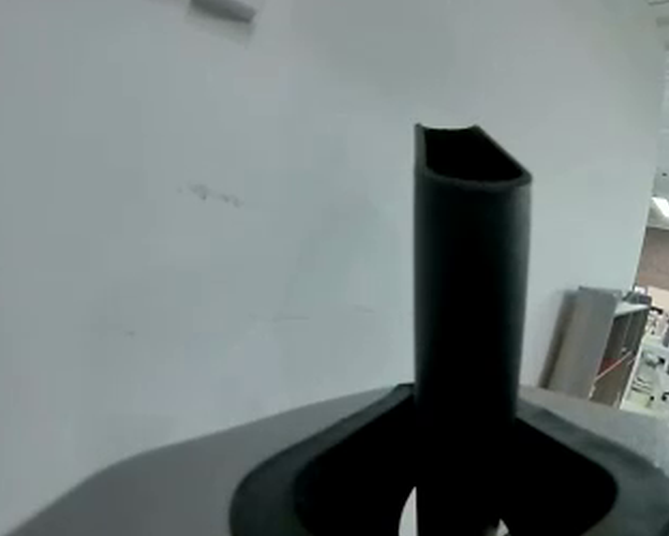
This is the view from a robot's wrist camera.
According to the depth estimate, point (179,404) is 46.0 centimetres from the camera.
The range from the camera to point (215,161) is 41.2 centimetres.
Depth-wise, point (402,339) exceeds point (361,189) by 10.8 centimetres.
